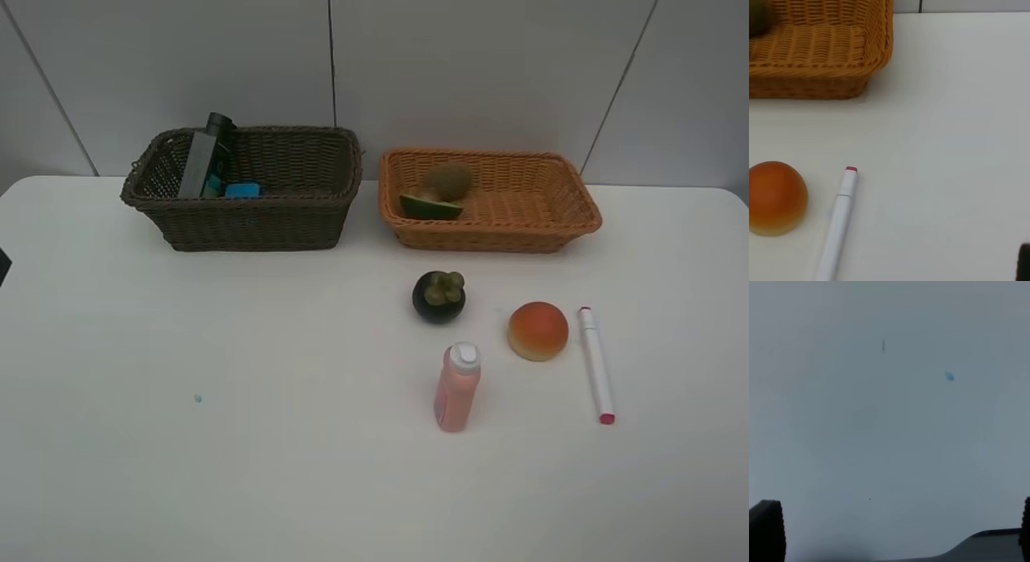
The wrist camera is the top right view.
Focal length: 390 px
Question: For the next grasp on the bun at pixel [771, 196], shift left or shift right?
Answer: To reach the bun at pixel [771, 196], the hand has to go left.

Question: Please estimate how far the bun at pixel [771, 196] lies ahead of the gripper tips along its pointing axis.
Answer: The forward offset of the bun at pixel [771, 196] from the gripper's fingertips along the approach axis is 25 centimeters.

